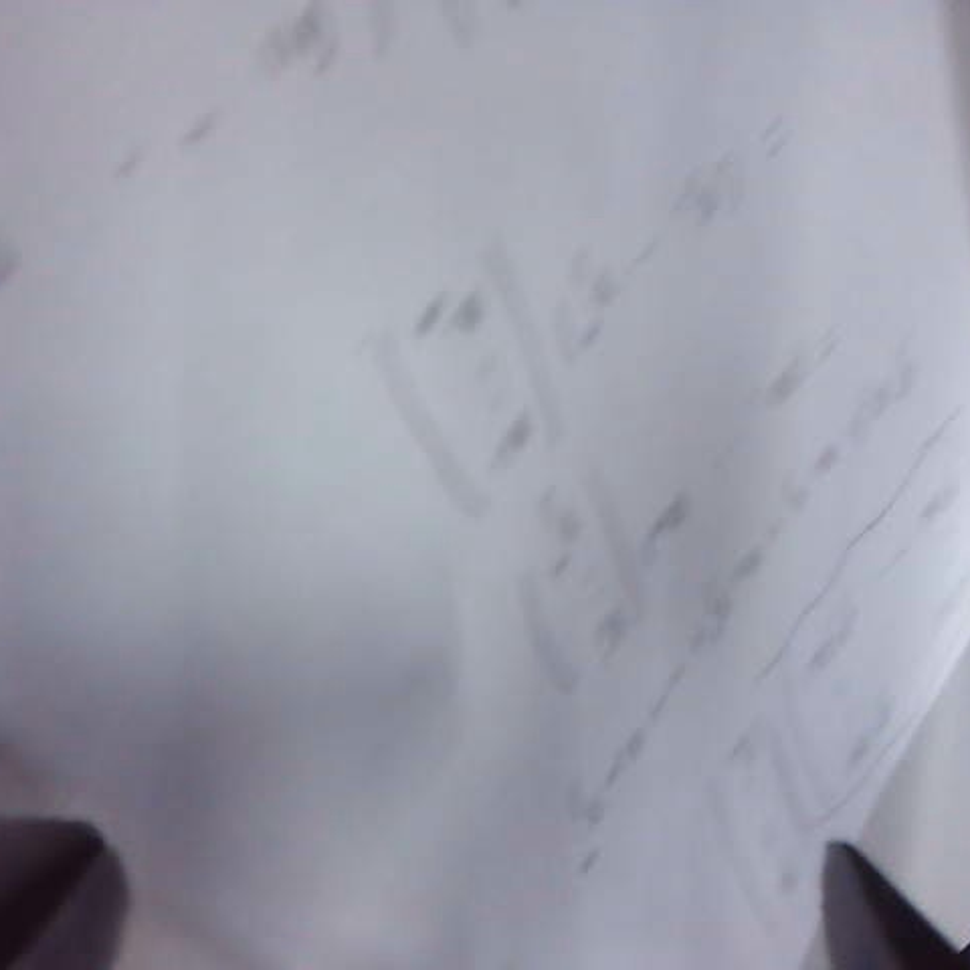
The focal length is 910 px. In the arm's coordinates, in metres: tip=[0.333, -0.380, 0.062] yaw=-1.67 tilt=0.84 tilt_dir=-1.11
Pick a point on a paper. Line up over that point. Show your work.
Paper: pixel (461, 496)
Spot straight below the gripper: (325, 768)
Offset right in the image ≈ 0.019 m
Offset up in the image ≈ 0.034 m
Image right, in the arm's axes = (cos(yaw), sin(yaw)) = (cos(-1.67), sin(-1.67)) = (-0.099, -0.995)
Image up, in the arm's axes = (-sin(yaw), cos(yaw)) = (0.995, -0.099)
Move = offset right · image right + offset up · image up = 0.019 · (-0.099, -0.995) + 0.034 · (0.995, -0.099) = (0.032, -0.022) m
Goal = tip + move = (0.333, -0.380) + (0.032, -0.022) = (0.365, -0.402) m
Length of the move = √(0.032² + (-0.022)²) = 0.039 m
Lined up before moving (within 0.02 m)? 0.039 ≥ 0.02, so no
